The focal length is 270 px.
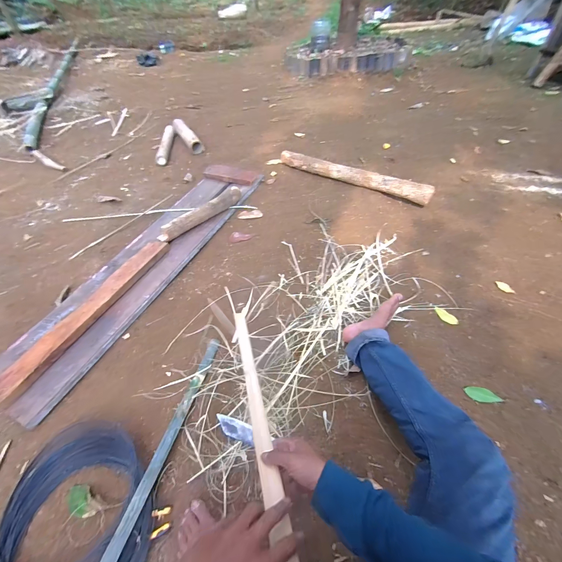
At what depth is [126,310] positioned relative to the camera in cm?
98.0

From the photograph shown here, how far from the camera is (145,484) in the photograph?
2.065 feet

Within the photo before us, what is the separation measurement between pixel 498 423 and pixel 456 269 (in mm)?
558

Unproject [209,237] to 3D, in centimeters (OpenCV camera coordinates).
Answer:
(-33.9, -20.4, 127.0)

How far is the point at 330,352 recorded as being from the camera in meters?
0.851

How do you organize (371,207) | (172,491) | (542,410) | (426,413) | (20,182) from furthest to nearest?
(20,182), (371,207), (542,410), (172,491), (426,413)

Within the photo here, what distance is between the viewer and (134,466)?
0.672 metres

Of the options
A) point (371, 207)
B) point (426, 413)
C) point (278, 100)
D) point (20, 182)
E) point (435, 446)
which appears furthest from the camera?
point (278, 100)

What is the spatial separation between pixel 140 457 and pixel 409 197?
1479 millimetres

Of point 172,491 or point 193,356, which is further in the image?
point 193,356

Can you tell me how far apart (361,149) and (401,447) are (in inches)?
68.56

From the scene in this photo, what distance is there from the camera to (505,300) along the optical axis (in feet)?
3.210

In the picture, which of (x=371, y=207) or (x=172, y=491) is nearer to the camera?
(x=172, y=491)

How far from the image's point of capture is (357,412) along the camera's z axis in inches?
29.27

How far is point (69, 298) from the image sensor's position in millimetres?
1010

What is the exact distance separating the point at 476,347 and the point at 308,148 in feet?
5.171

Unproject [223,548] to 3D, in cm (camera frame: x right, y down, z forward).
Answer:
(-6.0, 27.8, 28.0)

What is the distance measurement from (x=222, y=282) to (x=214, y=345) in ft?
0.993

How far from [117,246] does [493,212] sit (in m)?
1.796

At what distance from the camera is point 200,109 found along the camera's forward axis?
2351mm

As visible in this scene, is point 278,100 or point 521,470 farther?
point 278,100

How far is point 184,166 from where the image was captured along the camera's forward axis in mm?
1738

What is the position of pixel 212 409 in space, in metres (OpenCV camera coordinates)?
(-0.194, 0.363, 0.760)
